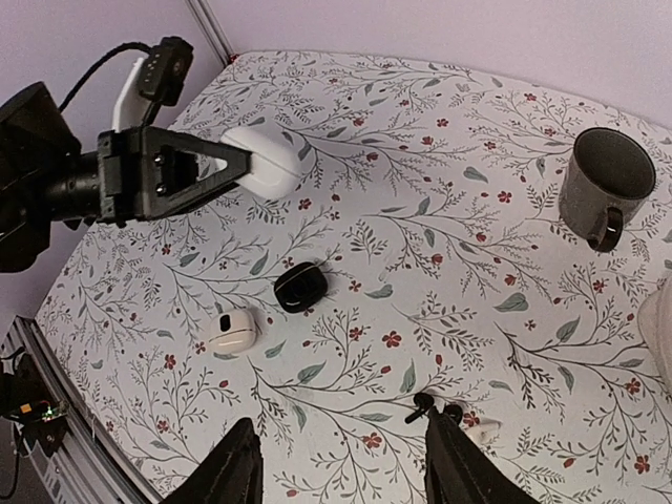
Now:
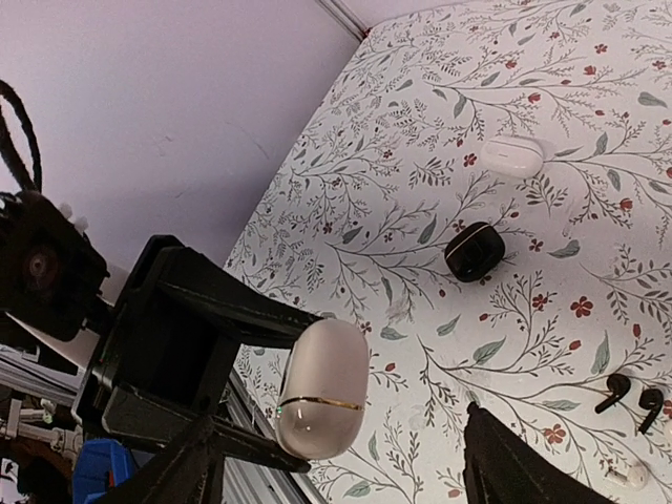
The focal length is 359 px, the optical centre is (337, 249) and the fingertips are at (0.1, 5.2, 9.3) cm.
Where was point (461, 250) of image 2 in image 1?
[289, 285]
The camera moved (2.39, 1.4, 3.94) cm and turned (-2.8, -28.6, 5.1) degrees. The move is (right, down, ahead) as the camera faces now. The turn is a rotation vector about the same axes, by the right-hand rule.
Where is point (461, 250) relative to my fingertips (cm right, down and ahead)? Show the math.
In image 1: (289, 285)
Lens distortion: too large to triangulate
Estimated depth ≈ 29.6 cm
Right of the camera ≈ 10.7 cm
Down from the camera ≈ 0.1 cm
From the fingertips = (right, down, depth) - fingertips = (10.7, 0.1, 29.6) - (0.1, 5.2, 9.3) = (10.6, -5.1, 20.3) cm
Would the fingertips close on that exact spot? no
